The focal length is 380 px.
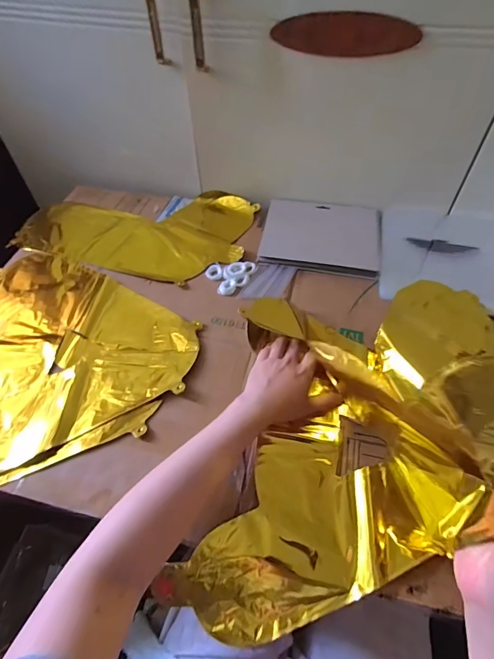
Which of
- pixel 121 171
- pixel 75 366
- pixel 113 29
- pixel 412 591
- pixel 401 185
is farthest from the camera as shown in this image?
pixel 121 171

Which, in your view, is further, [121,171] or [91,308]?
[121,171]

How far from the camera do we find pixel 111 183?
44.78 inches

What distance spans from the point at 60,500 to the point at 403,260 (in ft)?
1.948

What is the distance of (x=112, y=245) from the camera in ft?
2.189

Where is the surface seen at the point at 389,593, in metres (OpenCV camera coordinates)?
(0.138, 0.255, 0.367)

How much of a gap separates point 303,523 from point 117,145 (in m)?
1.073

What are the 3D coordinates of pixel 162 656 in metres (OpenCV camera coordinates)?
(-0.104, 0.403, 0.467)

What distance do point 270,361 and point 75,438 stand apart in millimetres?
254

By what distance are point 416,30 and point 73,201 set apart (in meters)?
0.641

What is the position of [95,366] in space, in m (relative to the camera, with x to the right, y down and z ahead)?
(-0.206, 0.051, 0.515)

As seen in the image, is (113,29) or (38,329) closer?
(38,329)

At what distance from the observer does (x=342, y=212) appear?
2.292ft

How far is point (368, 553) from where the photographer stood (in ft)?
1.263

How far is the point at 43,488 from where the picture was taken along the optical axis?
0.425 metres

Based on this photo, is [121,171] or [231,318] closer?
[231,318]

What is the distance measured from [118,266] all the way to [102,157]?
0.614 m

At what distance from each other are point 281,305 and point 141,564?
347 millimetres

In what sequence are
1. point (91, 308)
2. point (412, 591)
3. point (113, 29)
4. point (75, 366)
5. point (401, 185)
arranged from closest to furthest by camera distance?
point (412, 591) → point (75, 366) → point (91, 308) → point (401, 185) → point (113, 29)

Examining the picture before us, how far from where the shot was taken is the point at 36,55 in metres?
0.861

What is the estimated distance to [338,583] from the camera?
0.370 meters

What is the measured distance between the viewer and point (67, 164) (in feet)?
3.391

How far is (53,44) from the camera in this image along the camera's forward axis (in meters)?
0.876
